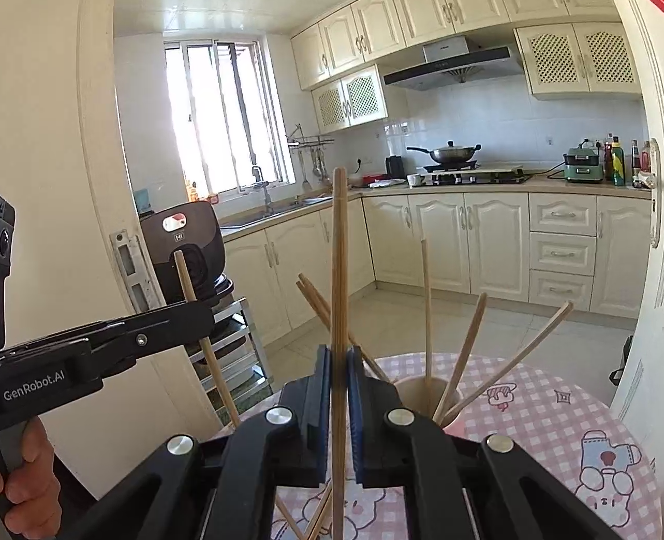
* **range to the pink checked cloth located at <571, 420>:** 0.27 m
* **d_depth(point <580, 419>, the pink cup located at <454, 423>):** 0.04 m
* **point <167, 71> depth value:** 1.77 m
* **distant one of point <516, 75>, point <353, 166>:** Point <353, 166>
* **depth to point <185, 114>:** 1.95 m
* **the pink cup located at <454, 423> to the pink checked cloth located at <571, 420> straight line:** 0.20 m
